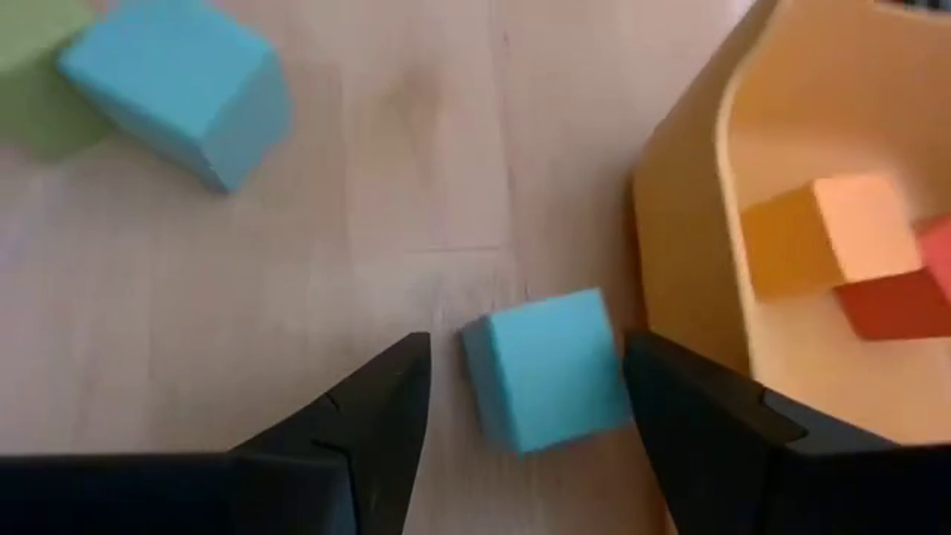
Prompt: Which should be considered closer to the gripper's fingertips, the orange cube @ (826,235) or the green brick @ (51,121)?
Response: the orange cube

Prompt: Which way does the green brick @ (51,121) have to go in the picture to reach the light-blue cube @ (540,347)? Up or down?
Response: down

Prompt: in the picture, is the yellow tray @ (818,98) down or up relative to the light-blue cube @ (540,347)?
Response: up

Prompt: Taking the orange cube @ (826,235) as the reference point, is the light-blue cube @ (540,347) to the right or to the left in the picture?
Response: left

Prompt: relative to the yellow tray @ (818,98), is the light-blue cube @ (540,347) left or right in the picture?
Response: left

